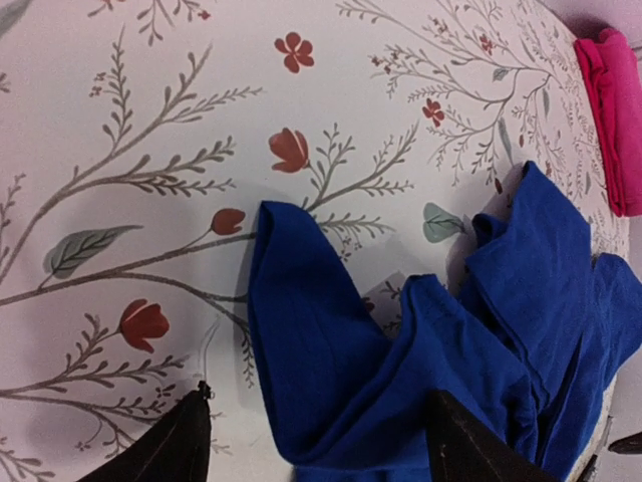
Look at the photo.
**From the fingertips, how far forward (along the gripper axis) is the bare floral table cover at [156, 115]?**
0.037 m.

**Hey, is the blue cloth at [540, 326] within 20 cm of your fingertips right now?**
yes

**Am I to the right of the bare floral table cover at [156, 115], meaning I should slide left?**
yes

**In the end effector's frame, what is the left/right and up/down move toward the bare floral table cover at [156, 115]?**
0.050 m left, 0.081 m up.

